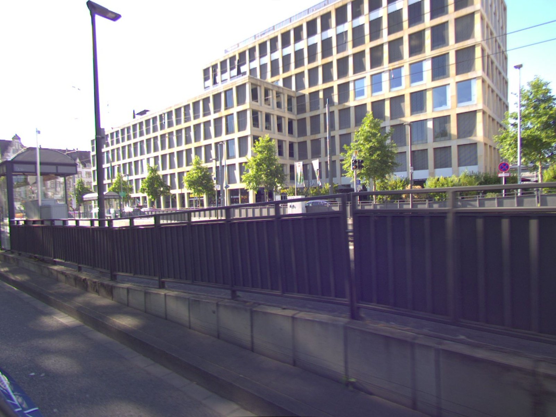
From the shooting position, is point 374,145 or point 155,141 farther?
point 155,141

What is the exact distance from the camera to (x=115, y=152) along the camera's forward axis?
78658 millimetres

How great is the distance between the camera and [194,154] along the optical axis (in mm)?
59185

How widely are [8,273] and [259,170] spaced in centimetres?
3331

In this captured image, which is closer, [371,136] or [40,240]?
[40,240]

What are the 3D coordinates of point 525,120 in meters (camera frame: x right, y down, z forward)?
(16.34, -5.62, 22.83)

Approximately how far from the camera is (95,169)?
238 inches

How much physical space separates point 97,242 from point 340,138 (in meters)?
49.8

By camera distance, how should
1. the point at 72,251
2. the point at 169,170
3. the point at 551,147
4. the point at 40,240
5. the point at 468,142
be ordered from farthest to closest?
the point at 169,170 > the point at 468,142 > the point at 551,147 > the point at 40,240 > the point at 72,251

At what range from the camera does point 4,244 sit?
33.7 feet

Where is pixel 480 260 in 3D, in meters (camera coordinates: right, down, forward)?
(2.50, 0.62, 4.29)

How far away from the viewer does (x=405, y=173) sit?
46.3 meters

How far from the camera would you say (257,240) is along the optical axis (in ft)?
48.1

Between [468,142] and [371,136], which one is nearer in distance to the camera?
[371,136]

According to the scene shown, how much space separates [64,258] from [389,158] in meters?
28.4

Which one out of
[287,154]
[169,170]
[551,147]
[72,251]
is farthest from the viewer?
[169,170]

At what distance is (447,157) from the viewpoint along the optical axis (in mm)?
42956

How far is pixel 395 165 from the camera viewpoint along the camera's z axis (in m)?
29.8

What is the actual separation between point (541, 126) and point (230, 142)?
3985cm

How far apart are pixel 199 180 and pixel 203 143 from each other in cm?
1239

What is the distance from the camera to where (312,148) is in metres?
56.2

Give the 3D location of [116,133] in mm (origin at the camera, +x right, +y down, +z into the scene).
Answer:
(-36360, -16507, 78058)

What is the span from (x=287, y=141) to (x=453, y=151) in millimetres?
24599
